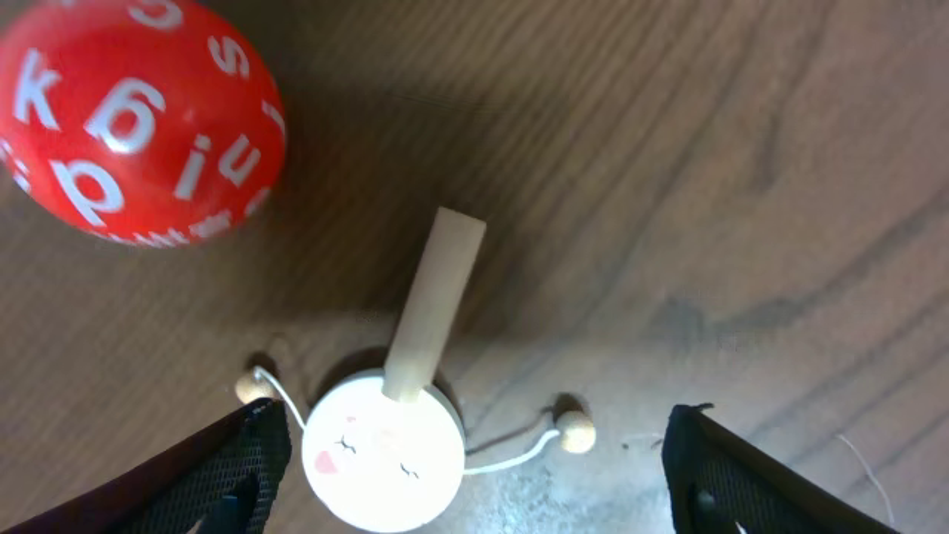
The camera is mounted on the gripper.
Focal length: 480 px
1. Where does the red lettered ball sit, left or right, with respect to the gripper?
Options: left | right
left
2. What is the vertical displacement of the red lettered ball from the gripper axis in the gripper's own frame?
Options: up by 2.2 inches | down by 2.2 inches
up by 2.2 inches
